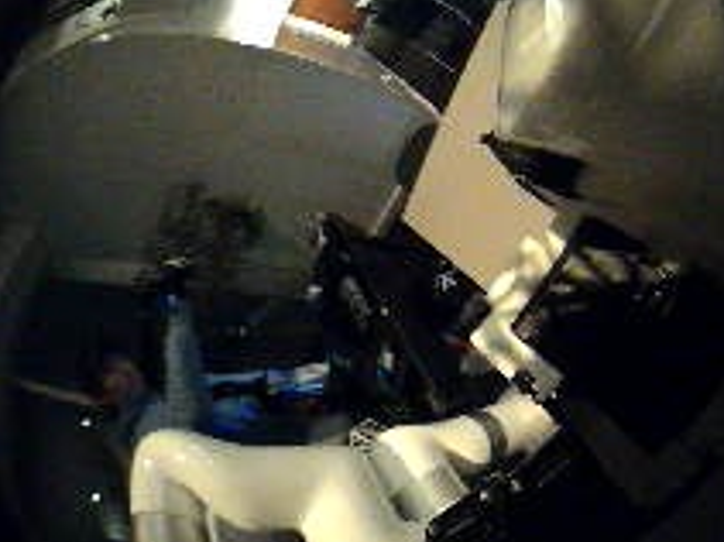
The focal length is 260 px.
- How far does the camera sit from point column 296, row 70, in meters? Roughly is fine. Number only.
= 1.45
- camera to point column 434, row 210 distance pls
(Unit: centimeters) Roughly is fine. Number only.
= 72
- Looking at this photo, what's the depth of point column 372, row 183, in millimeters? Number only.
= 2116
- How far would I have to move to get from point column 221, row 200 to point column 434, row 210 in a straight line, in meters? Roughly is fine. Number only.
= 1.76
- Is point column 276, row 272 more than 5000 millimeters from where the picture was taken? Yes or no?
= no
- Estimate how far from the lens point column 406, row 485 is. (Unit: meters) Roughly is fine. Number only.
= 0.24
